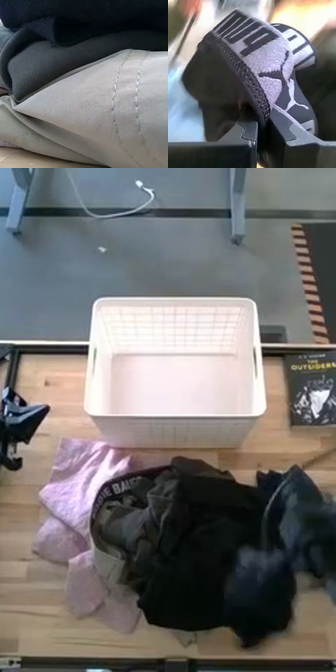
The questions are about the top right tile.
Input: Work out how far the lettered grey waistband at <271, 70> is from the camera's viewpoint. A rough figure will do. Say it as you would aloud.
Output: Nine centimetres
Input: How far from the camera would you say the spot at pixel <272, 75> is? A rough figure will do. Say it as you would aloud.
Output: Nine centimetres
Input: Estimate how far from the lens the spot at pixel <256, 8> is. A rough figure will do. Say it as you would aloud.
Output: Sixty-six centimetres
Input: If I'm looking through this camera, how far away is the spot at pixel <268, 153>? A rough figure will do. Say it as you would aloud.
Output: Eight centimetres
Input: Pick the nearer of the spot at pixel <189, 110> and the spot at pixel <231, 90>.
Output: The spot at pixel <231, 90>
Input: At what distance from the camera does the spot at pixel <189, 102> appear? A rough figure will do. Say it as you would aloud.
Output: Sixty centimetres
